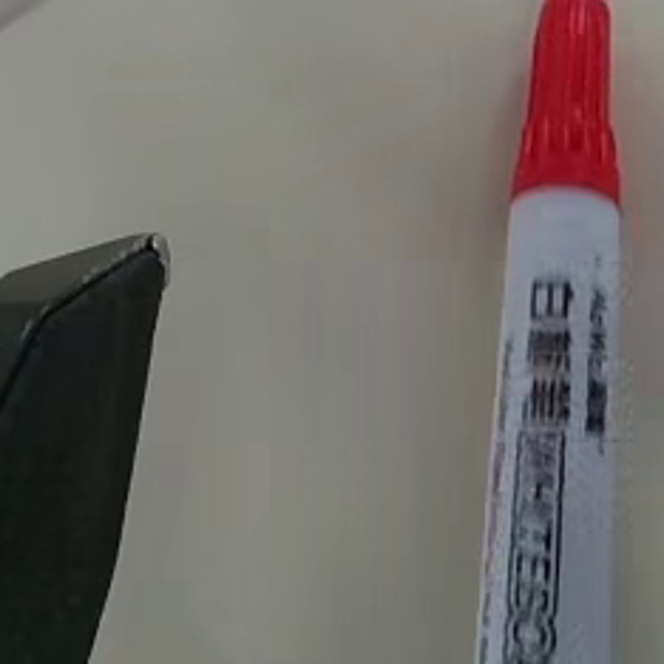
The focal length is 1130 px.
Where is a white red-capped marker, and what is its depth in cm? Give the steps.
Pixel: (546, 475)
Edge pixels: (494, 428), (613, 436)
Apparent span = √((613 - 494)² + (436 - 428)²) = 119 px
Actual span ≈ 1.3 cm
Depth = focal length × actual span / apparent span = 1130 × 1.3 / 119 = 12.3 cm
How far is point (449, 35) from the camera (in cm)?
15.9
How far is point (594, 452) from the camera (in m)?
0.123
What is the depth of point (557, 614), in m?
0.116
